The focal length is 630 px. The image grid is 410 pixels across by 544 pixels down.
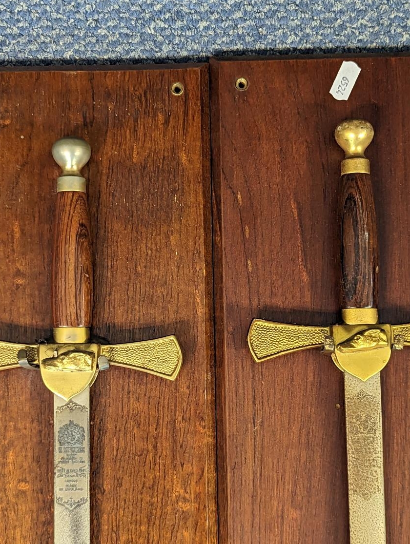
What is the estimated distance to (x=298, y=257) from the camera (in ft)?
2.32

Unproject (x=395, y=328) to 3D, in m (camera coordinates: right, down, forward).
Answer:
(0.20, 0.06, 0.67)

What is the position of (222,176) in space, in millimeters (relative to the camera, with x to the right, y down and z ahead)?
(20, -109, 720)

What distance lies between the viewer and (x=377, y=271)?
666 millimetres

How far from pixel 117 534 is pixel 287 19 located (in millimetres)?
611

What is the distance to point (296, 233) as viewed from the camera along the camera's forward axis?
0.71m

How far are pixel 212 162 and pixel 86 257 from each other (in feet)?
0.62

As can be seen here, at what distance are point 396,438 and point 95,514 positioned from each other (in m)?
0.34

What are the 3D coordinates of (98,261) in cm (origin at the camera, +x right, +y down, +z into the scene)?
(-12, -1, 71)

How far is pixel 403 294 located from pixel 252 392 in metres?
0.20

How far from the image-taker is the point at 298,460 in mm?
677

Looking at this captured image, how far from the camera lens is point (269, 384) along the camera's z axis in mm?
688

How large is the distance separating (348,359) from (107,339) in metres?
0.27

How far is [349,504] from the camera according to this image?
0.65 m

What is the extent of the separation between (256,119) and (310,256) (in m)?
0.17

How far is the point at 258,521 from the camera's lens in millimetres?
670

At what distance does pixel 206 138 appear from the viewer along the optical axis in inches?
29.2

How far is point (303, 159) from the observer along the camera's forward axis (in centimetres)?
72
